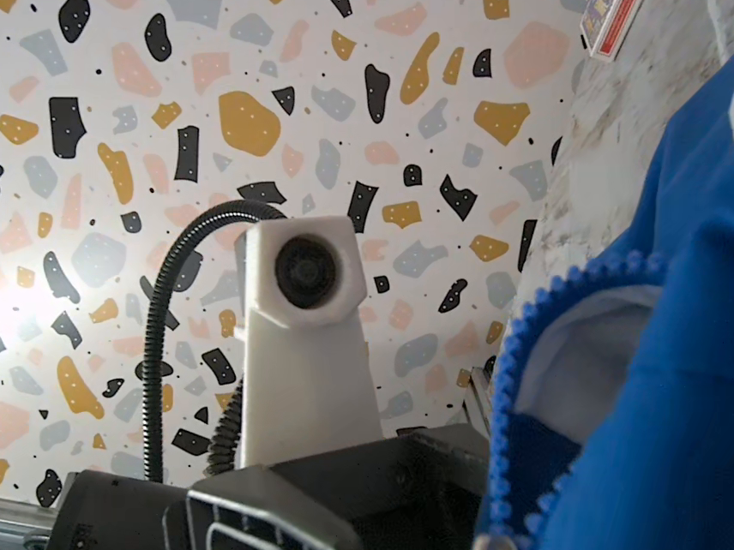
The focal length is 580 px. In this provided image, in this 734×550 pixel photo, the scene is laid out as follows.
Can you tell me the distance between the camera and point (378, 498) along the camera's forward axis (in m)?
0.169

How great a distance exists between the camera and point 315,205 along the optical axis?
0.627 meters

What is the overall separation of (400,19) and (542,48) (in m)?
0.141

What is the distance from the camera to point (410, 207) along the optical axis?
0.622m

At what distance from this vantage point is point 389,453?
175 mm

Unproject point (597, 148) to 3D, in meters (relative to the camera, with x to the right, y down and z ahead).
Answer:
(0.174, -0.087, 0.437)

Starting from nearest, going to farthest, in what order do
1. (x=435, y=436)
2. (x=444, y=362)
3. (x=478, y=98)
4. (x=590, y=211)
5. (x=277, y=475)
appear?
(x=277, y=475), (x=435, y=436), (x=590, y=211), (x=478, y=98), (x=444, y=362)

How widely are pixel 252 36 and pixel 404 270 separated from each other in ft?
0.860

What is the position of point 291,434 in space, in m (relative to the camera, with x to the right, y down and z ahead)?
(-0.024, 0.048, 0.181)

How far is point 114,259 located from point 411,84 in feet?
1.180

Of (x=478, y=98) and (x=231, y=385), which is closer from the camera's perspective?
(x=478, y=98)

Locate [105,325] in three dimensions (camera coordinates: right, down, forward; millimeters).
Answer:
(-290, 57, 662)

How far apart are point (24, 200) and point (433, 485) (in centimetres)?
62.1

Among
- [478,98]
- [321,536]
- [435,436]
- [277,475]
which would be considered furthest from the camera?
[478,98]

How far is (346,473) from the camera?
0.553ft

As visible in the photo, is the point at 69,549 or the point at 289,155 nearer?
the point at 69,549

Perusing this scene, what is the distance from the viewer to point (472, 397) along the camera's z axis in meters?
0.627

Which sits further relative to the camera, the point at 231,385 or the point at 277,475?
the point at 231,385

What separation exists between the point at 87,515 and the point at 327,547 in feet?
0.516

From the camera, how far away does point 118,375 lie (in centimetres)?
67.3

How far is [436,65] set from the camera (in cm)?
59.2

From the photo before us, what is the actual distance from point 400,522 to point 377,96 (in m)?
0.491

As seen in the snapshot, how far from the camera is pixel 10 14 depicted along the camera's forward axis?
0.610m
